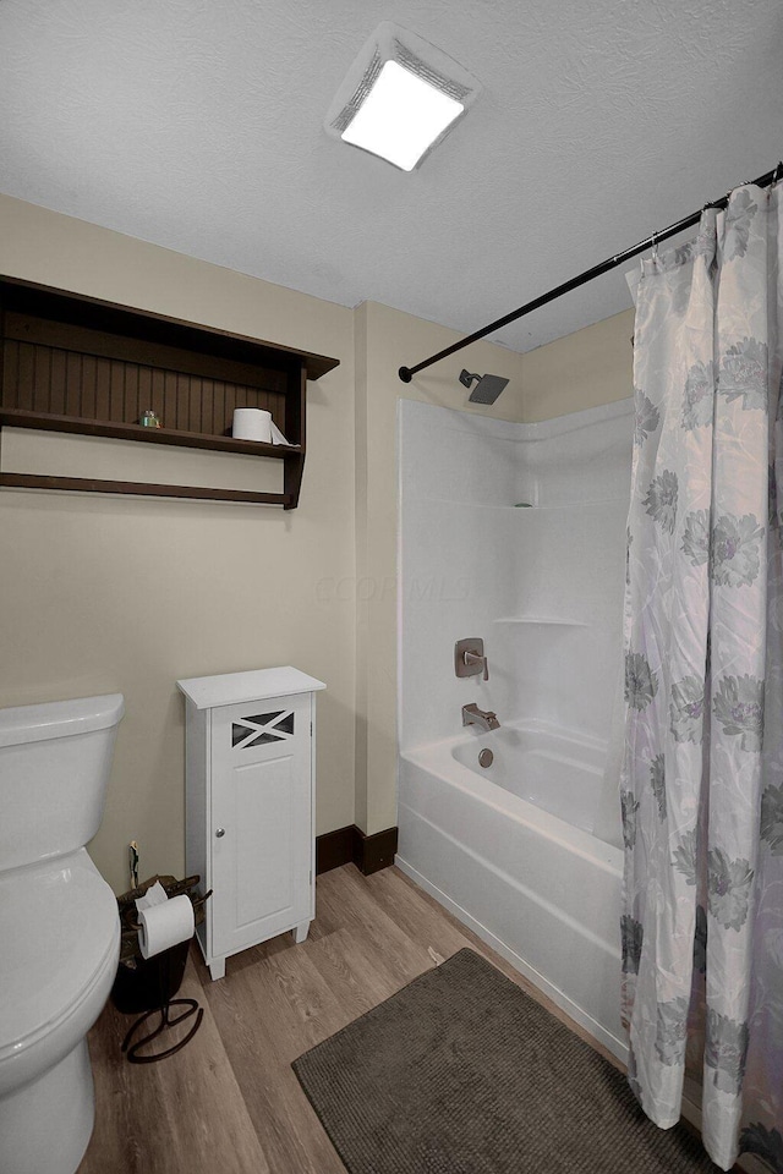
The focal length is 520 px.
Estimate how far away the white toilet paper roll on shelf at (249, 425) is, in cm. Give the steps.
Edge pixels: (231, 426), (272, 426)
Real span ≈ 14.4 cm
Apparent span = 272 - 231 = 41 px
Distance = focal length × real span / apparent span = 520 × 14.4 / 41 = 182.6 cm
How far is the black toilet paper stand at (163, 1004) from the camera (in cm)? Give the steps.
Edge pixels: (141, 958), (163, 1060)
Real span ≈ 30.3 cm
Apparent span = √((163 - 141)² + (1060 - 958)²) = 104 px
Distance = focal length × real span / apparent span = 520 × 30.3 / 104 = 151.5 cm
